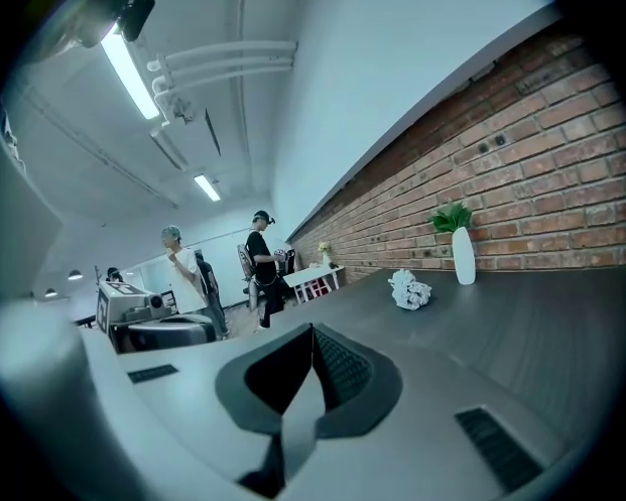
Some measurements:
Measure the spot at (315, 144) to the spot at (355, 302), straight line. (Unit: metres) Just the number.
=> 1.27
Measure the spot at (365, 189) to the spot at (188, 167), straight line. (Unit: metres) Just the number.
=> 2.79
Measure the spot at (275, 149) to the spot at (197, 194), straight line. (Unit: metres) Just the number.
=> 2.84
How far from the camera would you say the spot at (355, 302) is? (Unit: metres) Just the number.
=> 0.66
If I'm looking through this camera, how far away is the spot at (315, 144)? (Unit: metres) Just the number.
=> 1.16
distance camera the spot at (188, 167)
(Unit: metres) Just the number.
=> 1.93
